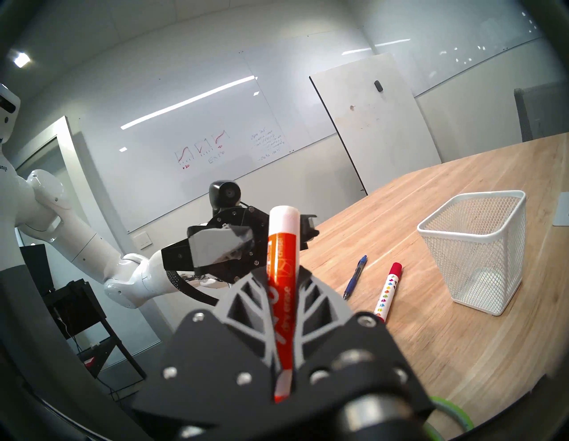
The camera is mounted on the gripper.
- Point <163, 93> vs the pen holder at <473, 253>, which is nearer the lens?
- Should be the pen holder at <473, 253>.
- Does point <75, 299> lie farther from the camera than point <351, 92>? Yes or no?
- no
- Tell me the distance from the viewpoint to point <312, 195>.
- I'd estimate 7.4 ft.
